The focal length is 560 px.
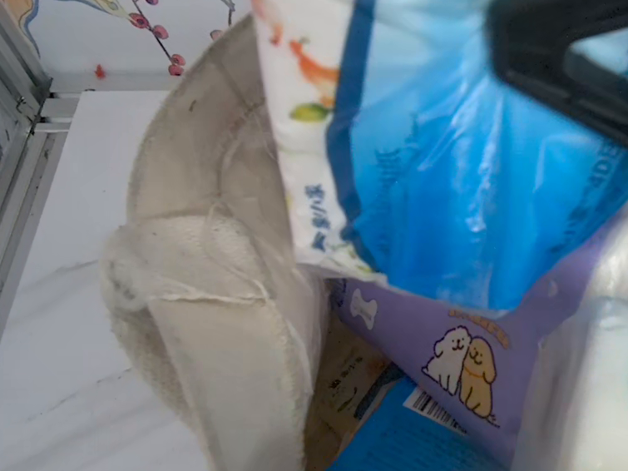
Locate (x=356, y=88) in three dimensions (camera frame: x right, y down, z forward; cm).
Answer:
(0.9, -2.5, 10.8)

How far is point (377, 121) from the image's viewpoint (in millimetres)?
112

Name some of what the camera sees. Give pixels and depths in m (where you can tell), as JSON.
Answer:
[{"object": "lavender pack", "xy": [463, 343]}, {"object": "blue-and-white tissue pack", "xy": [445, 49], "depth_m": 0.102}]

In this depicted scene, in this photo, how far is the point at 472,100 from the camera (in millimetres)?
107

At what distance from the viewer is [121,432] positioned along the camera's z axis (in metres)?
0.41

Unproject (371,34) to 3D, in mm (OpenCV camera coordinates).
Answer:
(11, -32, 101)

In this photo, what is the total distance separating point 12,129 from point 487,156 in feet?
1.98

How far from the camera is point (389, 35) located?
10.1 centimetres

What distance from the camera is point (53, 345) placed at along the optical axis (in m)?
0.45

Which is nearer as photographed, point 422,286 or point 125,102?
point 422,286

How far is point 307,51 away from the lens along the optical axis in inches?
4.17

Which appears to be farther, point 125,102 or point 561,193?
point 125,102

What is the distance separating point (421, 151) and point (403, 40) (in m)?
0.02

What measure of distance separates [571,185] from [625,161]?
12mm

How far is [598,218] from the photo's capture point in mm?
118

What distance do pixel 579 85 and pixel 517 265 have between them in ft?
0.14

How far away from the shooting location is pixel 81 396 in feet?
1.41

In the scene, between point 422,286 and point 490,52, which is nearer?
point 490,52
